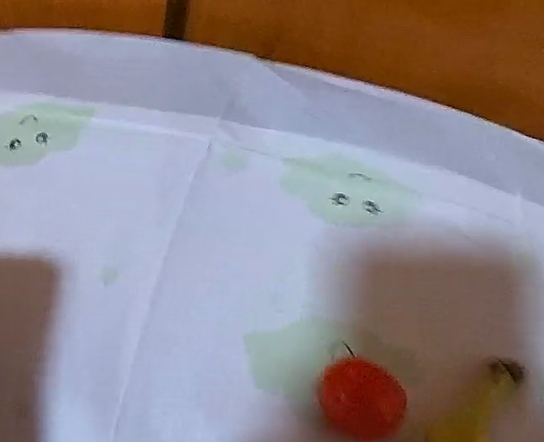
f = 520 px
> How distant is the bench @ (153,242) from the point at (265,288) (cm)? Reply in plain English.
5.1cm or so.
> From the camera, how far is the point at (124,99) (cm)? Reply in plain English.
About 26.6cm.
> What depth would a depth sensor at the camera report for the bench @ (153,242) (cm)? Reply in plain English.
21.0cm, roughly.
> What distance separates the point at (461,322) from the camera (cm)? Reply in plain English.
It's about 20.7cm away.
> depth of the point at (467,23)
Give it in cm. Reply in plain English.
28.6cm.
> What is the direct line distance between the point at (124,99) and the point at (235,28) (cm)? Reply in plain English.
Straight line: 9.4cm.
> What's the depth of the point at (130,352) in this frame (cm)? Reply in plain English.
17.7cm, roughly.
> Is the point at (235,28) farther from the camera than the point at (265,288)?
yes
